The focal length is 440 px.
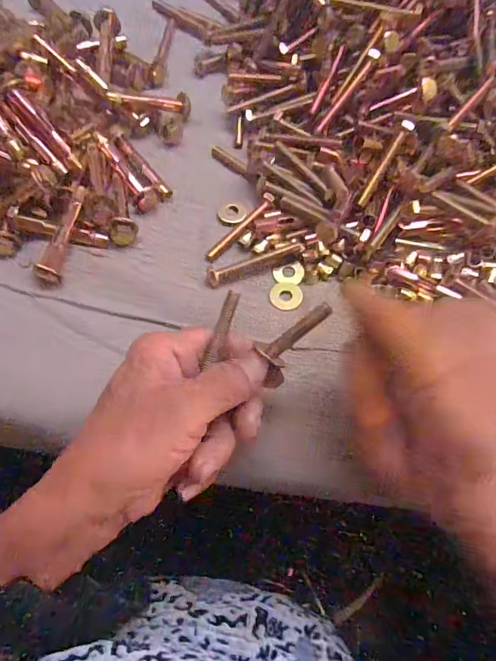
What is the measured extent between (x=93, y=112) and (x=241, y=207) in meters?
0.135

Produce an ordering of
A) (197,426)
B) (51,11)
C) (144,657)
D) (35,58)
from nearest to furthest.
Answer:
(197,426) → (144,657) → (35,58) → (51,11)

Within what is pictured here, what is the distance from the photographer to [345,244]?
0.969 feet

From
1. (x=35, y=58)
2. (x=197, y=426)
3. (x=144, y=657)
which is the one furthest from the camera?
(x=35, y=58)

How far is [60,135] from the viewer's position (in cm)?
29.4

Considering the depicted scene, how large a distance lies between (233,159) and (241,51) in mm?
94

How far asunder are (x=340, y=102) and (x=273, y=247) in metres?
0.120

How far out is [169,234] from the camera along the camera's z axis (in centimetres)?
30.5

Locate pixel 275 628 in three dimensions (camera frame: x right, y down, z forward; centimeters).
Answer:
(1.8, 19.5, 28.6)

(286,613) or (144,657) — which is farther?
(286,613)

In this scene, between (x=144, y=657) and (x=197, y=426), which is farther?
(x=144, y=657)

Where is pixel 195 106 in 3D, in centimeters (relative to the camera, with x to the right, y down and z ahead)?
(-4.3, -18.1, 36.0)

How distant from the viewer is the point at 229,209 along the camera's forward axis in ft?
1.029

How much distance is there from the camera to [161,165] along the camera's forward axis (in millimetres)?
328

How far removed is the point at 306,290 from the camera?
29.2 cm

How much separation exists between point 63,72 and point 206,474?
1.028 ft

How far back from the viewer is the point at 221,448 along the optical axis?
215 mm

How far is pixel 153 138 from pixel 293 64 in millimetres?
117

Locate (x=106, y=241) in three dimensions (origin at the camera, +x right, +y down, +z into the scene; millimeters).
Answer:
(-94, -59, 292)

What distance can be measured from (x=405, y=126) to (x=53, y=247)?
0.786 ft

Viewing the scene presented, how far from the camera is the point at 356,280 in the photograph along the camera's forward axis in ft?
0.951

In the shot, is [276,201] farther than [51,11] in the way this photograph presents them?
No

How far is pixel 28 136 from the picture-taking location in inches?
11.33
